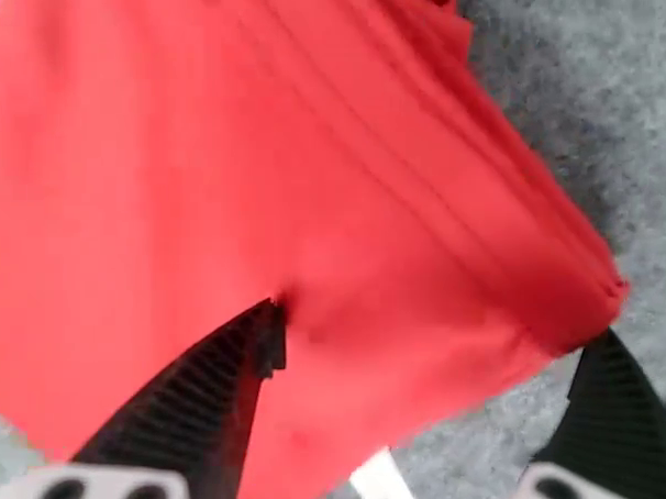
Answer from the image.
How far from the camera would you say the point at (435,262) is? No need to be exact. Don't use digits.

one hundred twenty-seven millimetres

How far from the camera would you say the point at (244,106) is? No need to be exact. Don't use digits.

one hundred twenty-five millimetres

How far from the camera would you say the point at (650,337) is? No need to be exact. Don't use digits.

one hundred thirty-eight millimetres

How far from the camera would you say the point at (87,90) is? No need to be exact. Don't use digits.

one hundred thirty millimetres

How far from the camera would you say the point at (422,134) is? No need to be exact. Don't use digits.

one hundred eighteen millimetres

